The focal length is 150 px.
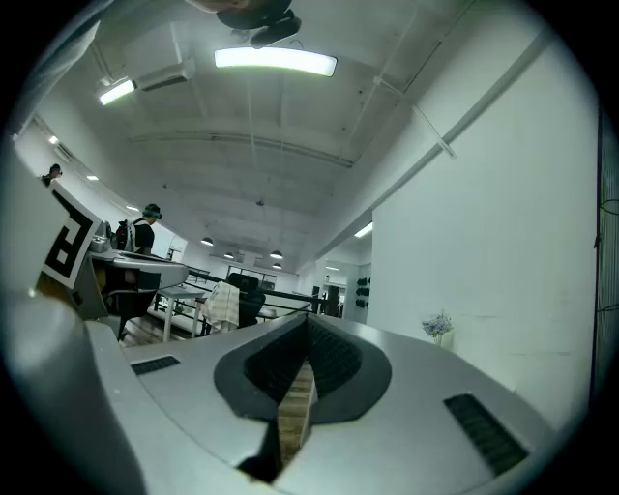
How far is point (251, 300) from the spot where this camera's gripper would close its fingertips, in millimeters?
1491

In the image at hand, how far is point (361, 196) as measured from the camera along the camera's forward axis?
1.927 m

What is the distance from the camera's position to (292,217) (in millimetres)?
4809

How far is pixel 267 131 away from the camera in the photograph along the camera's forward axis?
82.00 inches

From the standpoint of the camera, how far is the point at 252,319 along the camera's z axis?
135.5 cm

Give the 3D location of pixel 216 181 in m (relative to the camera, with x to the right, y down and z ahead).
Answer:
(-2.559, -1.696, 3.454)

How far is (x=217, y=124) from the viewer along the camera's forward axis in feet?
6.167

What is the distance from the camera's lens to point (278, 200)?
4.056 meters

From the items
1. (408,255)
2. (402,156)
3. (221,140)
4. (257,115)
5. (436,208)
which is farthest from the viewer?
(221,140)

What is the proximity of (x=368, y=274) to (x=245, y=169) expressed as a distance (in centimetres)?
441.8

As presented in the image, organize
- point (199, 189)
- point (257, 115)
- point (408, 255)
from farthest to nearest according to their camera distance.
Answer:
1. point (199, 189)
2. point (257, 115)
3. point (408, 255)

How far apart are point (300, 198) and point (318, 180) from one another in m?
0.881

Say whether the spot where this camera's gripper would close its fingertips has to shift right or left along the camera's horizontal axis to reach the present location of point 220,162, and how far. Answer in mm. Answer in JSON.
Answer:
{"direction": "left", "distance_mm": 2079}

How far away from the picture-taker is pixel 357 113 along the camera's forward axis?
162.2 centimetres

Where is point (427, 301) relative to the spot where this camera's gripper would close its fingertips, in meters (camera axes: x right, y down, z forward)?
(0.734, 0.305, 0.599)

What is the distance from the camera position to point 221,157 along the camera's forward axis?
271.4cm

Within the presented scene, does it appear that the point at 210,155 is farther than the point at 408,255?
Yes

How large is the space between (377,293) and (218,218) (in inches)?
240.27

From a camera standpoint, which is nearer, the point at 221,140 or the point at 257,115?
the point at 257,115

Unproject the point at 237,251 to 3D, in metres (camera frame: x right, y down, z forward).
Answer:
(-3.244, 0.425, 6.222)

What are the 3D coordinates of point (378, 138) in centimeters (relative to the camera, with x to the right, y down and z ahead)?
(96.6, -143.8, 164.7)

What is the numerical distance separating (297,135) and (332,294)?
9.037 feet

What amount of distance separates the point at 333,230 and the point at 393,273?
1828 mm

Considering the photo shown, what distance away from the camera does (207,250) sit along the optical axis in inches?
232.71

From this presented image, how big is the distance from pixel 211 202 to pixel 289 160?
3.401 metres

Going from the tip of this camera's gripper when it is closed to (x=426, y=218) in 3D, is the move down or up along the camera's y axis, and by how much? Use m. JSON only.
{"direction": "up", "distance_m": 0.220}

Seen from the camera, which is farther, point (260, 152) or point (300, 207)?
point (300, 207)
